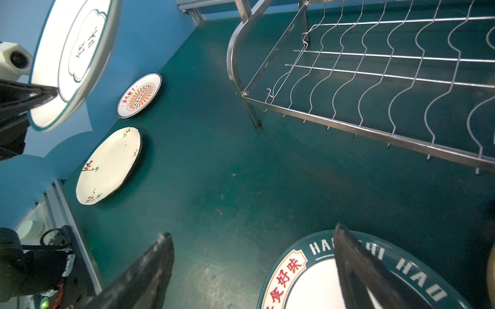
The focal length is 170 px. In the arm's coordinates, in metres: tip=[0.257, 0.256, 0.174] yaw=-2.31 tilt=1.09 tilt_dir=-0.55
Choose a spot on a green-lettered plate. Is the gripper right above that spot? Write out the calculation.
Green-lettered plate: pixel (321, 281)
Going straight down, the gripper lands at: (291, 258)
Offset right in the image ~ 0.029 m
Offset up in the image ~ -0.021 m
Image right, in the arm's axes = (cos(yaw), sin(yaw)) = (cos(-2.31), sin(-2.31)) = (-0.674, -0.739)
Image up, in the arm's axes = (-sin(yaw), cos(yaw)) = (0.739, -0.674)
Move = offset right * image right + offset up * image up = 0.029 * (-0.674, -0.739) + (-0.021) * (0.739, -0.674) = (-0.035, -0.007) m
Goal = tip + move = (0.257, 0.256) + (-0.035, -0.007) = (0.222, 0.249) m
Length of the move = sqrt((-0.035)**2 + (-0.007)**2) = 0.036 m
Lined up (within 0.02 m)? 0.036 >= 0.02, so no
